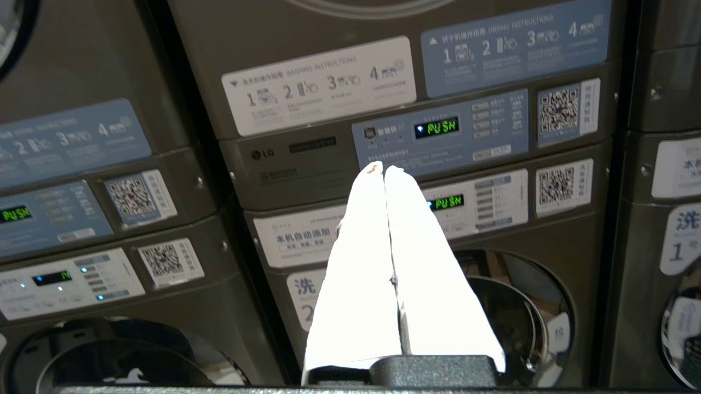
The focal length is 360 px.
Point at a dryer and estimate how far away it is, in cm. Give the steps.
Pixel: (392, 81)
Edge pixels: (206, 105), (615, 105)
Apparent size = 615 − 206 = 409 px
Actual size ≈ 65.6 cm
Distance from the camera = focal length × actual size ÷ apparent size = 360 × 65.6 ÷ 409 = 57.7 cm
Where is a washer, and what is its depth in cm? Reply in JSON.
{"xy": [510, 215], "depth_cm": 63.5}
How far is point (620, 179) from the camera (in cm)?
66.0
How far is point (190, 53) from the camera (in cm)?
53.4
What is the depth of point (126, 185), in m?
0.60
